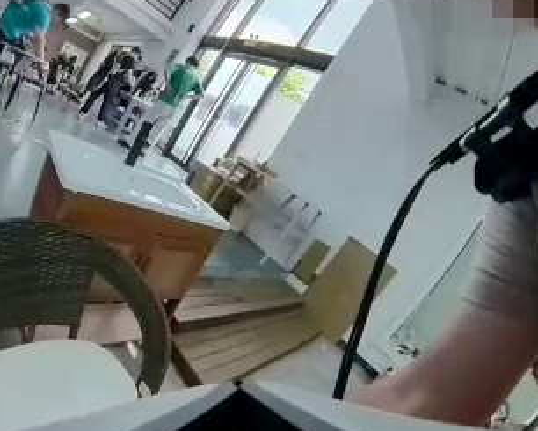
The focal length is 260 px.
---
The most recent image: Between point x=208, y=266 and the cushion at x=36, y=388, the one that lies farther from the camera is point x=208, y=266.
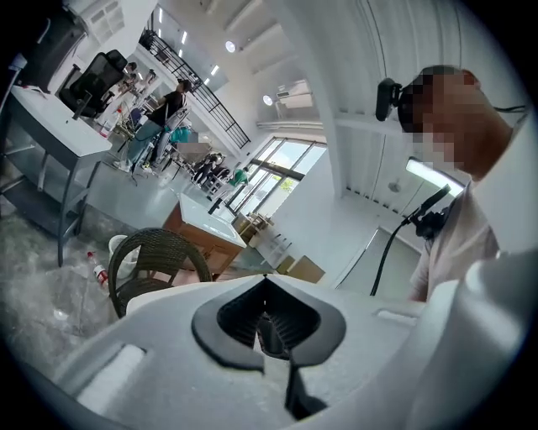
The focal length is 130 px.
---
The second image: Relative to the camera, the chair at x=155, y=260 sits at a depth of fifty-five centimetres.
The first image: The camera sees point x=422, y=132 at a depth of two hundred sixty-nine centimetres.
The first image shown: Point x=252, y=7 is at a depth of four hundred ninety-two centimetres.
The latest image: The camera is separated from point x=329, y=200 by three hundred ten centimetres.
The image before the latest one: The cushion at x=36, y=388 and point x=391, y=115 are three hundred fifty centimetres apart.
